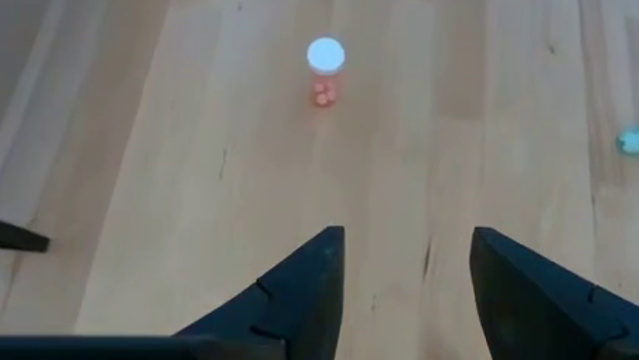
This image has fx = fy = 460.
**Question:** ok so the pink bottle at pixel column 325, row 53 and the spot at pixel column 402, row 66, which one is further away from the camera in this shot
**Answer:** I think the spot at pixel column 402, row 66.

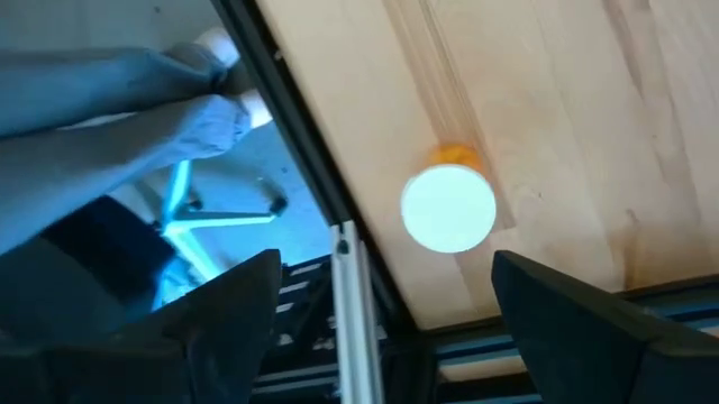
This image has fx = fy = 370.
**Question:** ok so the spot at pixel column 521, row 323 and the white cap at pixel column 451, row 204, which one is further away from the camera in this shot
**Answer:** I think the white cap at pixel column 451, row 204.

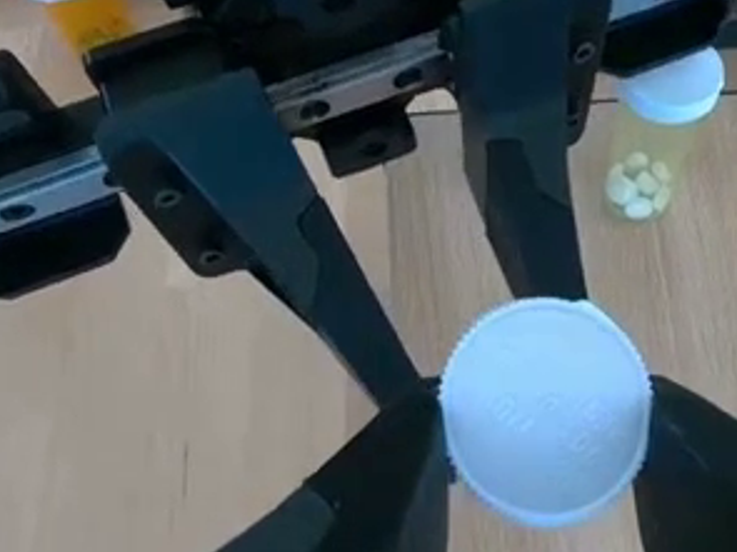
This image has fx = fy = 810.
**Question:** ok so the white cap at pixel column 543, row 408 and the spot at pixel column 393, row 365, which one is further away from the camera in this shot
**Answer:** I think the spot at pixel column 393, row 365.

